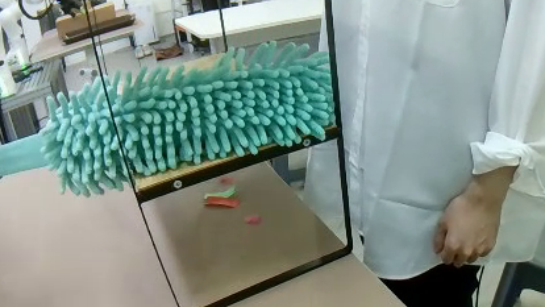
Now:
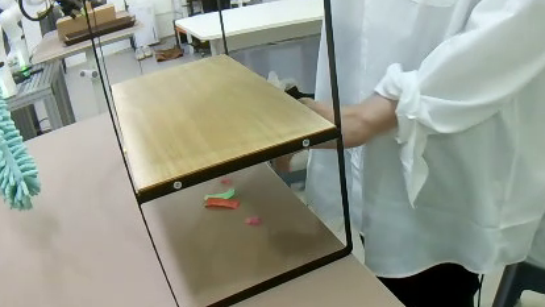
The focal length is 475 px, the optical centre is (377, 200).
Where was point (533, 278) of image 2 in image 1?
[533, 277]
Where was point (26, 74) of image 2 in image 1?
[26, 73]
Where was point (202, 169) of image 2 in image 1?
[201, 168]
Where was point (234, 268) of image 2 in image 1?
[234, 267]
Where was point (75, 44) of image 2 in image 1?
[75, 42]
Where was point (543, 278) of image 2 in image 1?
[542, 277]
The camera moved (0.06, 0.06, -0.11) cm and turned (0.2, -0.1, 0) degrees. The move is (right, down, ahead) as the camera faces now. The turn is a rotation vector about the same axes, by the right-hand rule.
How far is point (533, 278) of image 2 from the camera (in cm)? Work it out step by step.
Same point in image 1: (533, 277)
Lens distortion: too large to triangulate
Estimated depth ≈ 122.0 cm
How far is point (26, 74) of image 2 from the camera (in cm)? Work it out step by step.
Same point in image 1: (26, 73)
Lens distortion: too large to triangulate
Estimated depth ≈ 203.2 cm
